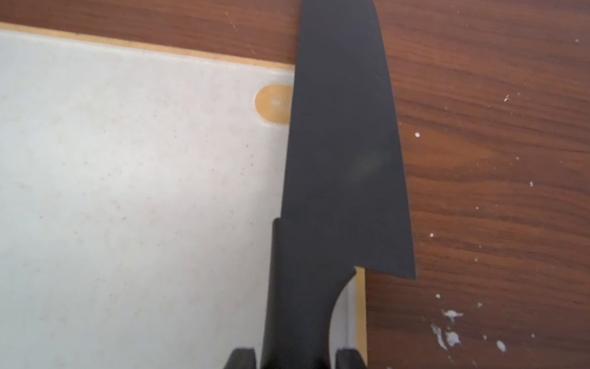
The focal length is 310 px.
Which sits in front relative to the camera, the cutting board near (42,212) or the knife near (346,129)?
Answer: cutting board
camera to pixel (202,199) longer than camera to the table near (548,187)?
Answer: no
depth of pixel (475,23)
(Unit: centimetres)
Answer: 24.1
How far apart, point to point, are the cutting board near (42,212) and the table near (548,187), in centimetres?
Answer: 27.0
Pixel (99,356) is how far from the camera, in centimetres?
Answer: 12.0
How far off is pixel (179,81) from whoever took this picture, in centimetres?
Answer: 17.4
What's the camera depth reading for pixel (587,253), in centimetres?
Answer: 18.0
